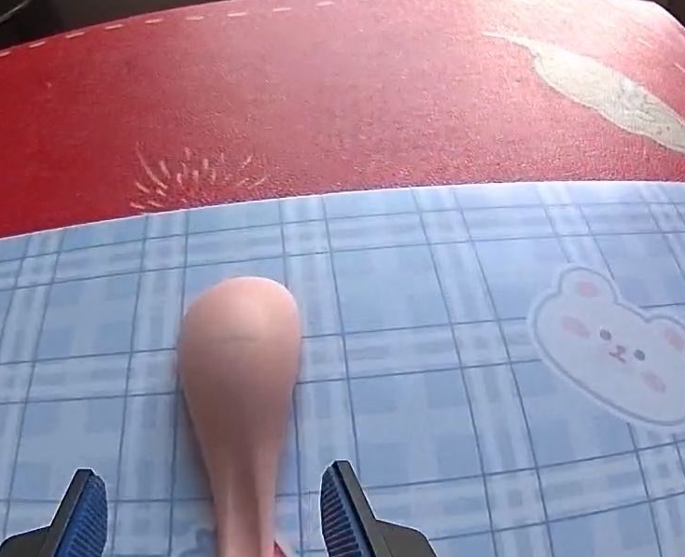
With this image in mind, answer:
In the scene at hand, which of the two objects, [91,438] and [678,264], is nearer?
[91,438]

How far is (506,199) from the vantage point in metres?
0.22

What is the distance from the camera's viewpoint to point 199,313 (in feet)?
0.54

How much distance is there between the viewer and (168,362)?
0.17 meters

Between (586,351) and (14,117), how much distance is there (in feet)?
0.96

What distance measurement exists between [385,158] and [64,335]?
0.14 meters

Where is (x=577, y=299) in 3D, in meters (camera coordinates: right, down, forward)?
(0.081, 0.005, 0.187)

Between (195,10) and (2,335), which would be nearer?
(2,335)

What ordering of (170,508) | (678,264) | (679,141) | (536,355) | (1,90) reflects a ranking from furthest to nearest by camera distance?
(1,90) → (679,141) → (678,264) → (536,355) → (170,508)

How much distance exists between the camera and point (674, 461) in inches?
5.87

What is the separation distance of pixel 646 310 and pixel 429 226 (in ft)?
0.28

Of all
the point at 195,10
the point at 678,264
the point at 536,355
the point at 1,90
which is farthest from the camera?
the point at 195,10

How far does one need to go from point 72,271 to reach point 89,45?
19.9 centimetres

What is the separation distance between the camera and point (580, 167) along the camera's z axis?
0.762 ft

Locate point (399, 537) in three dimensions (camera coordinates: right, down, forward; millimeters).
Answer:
(11, 43, 92)

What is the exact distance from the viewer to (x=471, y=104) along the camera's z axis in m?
0.26

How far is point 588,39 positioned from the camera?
313 millimetres

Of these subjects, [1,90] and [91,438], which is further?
[1,90]

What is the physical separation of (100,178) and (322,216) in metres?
0.10

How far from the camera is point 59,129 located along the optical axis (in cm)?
25.6

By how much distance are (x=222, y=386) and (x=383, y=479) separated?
0.163 ft

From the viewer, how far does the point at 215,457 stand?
0.462 feet

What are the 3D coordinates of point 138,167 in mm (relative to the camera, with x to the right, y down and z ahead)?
(-85, -49, 232)
